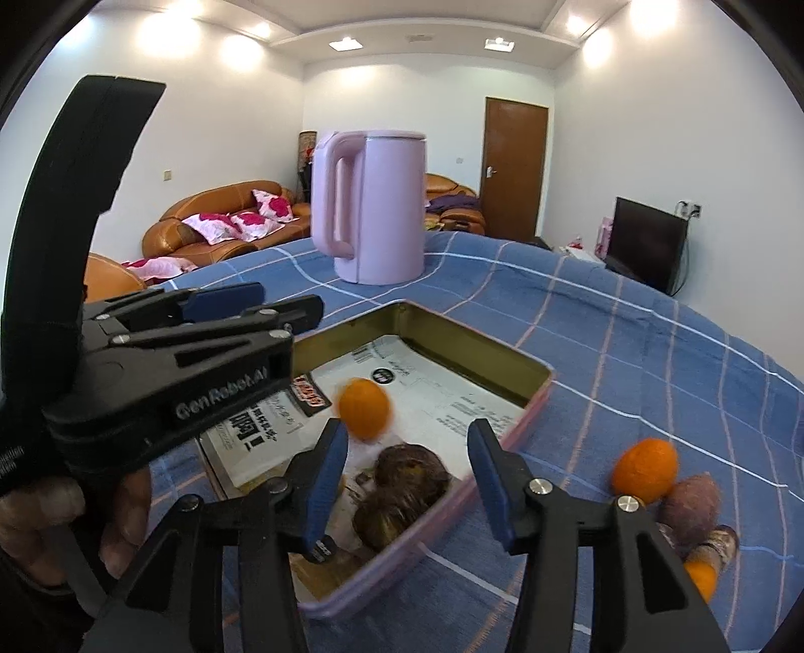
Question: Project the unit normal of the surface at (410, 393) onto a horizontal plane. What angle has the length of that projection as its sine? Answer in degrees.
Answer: 0

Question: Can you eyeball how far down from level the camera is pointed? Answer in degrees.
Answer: 30

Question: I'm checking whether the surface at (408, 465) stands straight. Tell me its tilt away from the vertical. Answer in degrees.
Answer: 78

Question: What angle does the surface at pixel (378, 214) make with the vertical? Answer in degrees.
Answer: 1

